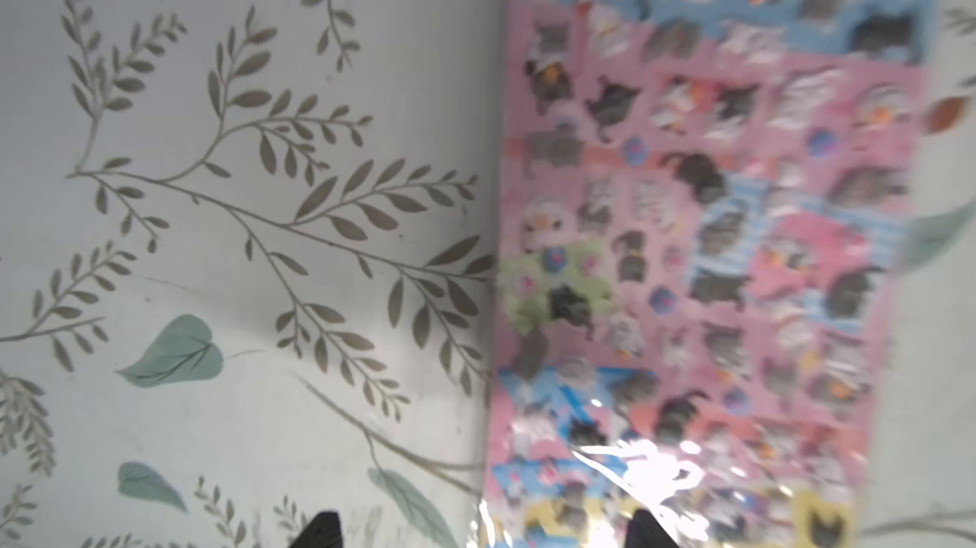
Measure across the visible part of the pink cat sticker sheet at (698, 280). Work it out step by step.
Physical size ≈ 9.5 cm
Edge pixels: (499, 269), (892, 291)
Size in the image = √((892 − 499)² + (291 − 269)²) = 394 px
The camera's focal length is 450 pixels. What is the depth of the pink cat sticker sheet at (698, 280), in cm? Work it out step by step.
Depth = focal length × physical size ÷ size in the image = 450 × 9.5 ÷ 394 = 10.9 cm
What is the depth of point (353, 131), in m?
0.115
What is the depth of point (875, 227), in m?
0.107
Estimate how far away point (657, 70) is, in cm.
10.8
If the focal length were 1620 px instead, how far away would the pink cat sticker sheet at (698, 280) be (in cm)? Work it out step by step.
Depth = focal length × physical size ÷ size in the image = 1620 × 9.5 ÷ 394 = 39.1 cm
